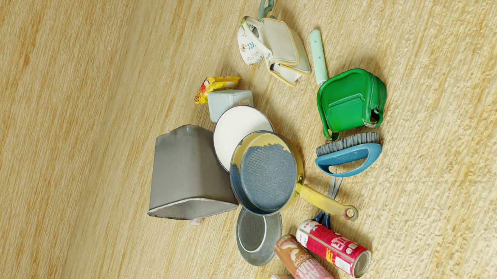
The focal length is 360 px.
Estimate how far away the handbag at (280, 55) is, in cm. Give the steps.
Edges: (250, 16), (293, 86)
Real size ~ 19.3 cm
Size in pixels = sqrt((293 - 250)**2 + (86 - 16)**2) = 82 px
Distance from the camera = focal length * real size / size in pixels = 360 * 19.3 / 82 = 84.7 cm
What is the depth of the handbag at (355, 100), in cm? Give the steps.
Edges: (337, 74), (337, 139)
Real size ~ 12.3 cm
Size in pixels = 139 - 74 = 65 px
Distance from the camera = focal length * real size / size in pixels = 360 * 12.3 / 65 = 68.1 cm
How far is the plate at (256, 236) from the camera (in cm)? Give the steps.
Edges: (258, 215), (258, 266)
Real size ~ 12.5 cm
Size in pixels = 266 - 215 = 51 px
Distance from the camera = focal length * real size / size in pixels = 360 * 12.5 / 51 = 88.2 cm
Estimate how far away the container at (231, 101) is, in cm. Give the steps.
Edges: (208, 105), (253, 105)
Real size ~ 12.9 cm
Size in pixels = 253 - 208 = 45 px
Distance from the camera = focal length * real size / size in pixels = 360 * 12.9 / 45 = 103.2 cm
